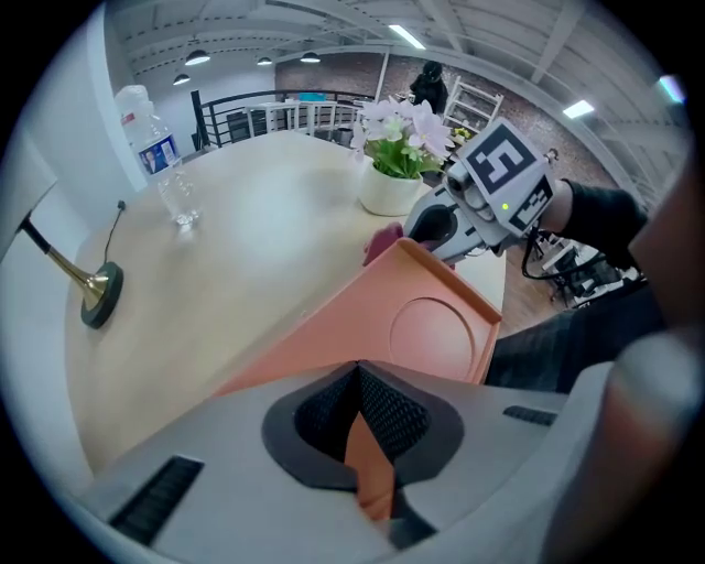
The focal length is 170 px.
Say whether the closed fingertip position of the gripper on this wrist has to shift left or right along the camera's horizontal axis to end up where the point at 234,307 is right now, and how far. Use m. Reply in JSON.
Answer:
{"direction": "left", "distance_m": 0.157}

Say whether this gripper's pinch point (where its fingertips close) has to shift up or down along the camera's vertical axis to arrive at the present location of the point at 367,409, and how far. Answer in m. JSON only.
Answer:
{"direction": "down", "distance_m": 0.028}

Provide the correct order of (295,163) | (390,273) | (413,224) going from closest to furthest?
(390,273), (413,224), (295,163)

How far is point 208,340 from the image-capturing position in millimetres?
151

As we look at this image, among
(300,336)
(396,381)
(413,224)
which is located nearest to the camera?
(396,381)

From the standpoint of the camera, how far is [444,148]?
0.197 meters

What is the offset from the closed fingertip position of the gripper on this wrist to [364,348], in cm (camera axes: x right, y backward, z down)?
(-0.1, -1.3, 0.2)

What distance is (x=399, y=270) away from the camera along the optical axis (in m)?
0.155

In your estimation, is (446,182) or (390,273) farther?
(446,182)

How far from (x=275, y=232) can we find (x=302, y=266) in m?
0.083

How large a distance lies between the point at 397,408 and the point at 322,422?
0.120 feet

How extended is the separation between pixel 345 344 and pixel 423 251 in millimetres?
117

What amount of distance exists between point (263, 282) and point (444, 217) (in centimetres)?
25.0

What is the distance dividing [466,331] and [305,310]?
17.4 cm

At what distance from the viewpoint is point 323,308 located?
123mm

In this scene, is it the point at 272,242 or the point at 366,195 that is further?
the point at 366,195

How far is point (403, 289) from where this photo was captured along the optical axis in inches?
5.72

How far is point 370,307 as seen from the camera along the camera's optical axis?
0.131 metres

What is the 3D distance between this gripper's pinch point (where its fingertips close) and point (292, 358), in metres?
0.054

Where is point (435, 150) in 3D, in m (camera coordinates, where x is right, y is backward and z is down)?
(0.122, -0.199, -0.192)

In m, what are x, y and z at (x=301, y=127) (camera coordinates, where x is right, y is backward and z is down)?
(-1.003, -2.417, -2.848)

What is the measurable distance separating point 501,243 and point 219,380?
1.102 ft

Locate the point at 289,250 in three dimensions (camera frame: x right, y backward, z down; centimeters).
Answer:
(-9.7, -23.6, -4.1)

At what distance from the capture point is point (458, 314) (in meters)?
0.141

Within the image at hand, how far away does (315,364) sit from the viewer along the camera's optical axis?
11.5 centimetres

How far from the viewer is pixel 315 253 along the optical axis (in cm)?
24.0
